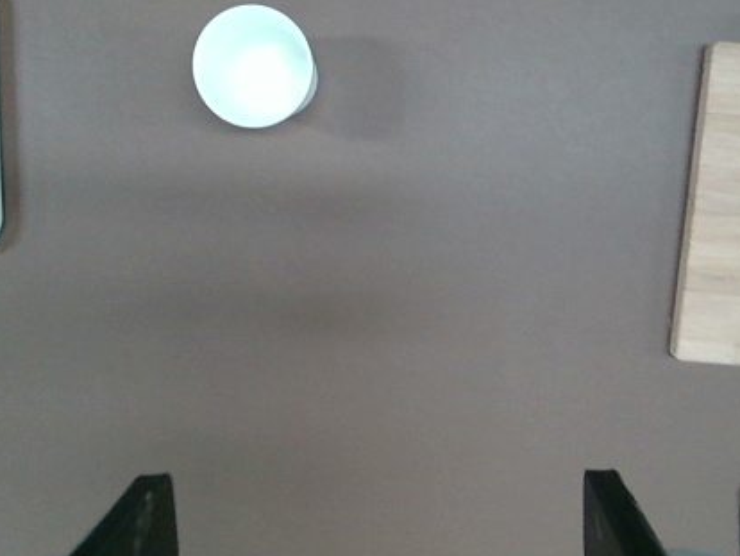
Prompt: What is the distance between the camera and the cup? (Unit: m) Answer in a sentence.
Response: In this image, the depth of the cup is roughly 0.515 meters.

Prompt: lateral offset of the cup from the gripper fingers? (Unit: m) Answer in a sentence.
Response: The off-center distance of the cup from the gripper centerline is 0.112 meters left.

